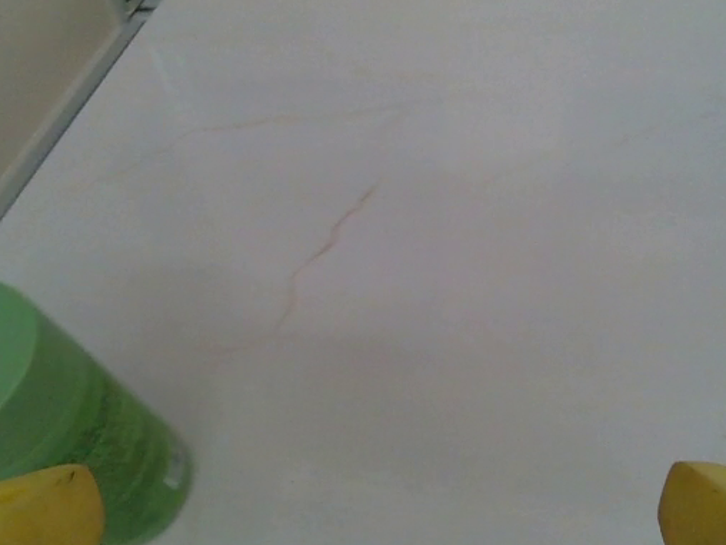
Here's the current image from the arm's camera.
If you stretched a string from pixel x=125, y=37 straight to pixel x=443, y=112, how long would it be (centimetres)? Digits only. 27.4
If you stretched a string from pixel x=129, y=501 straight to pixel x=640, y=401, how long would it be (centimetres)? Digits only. 19.1
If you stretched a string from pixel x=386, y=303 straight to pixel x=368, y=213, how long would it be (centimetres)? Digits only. 5.6
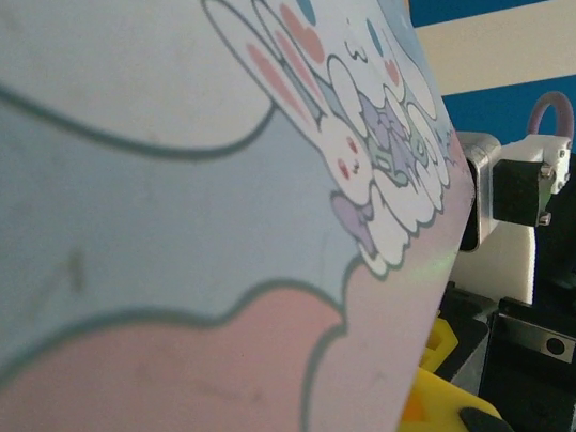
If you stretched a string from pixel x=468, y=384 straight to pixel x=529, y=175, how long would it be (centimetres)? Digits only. 7.8
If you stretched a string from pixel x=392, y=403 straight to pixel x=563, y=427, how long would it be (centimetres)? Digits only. 12.9
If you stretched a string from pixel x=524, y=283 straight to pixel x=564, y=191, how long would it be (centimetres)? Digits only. 7.1
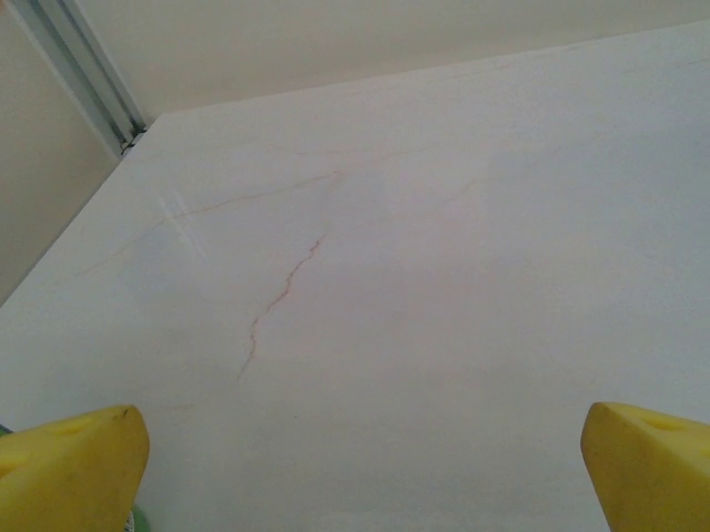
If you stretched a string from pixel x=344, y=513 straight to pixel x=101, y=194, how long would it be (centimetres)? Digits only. 32.5
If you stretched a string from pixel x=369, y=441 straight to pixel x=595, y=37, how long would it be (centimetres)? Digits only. 40.7
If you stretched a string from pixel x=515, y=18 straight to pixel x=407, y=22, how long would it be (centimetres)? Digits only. 9.5
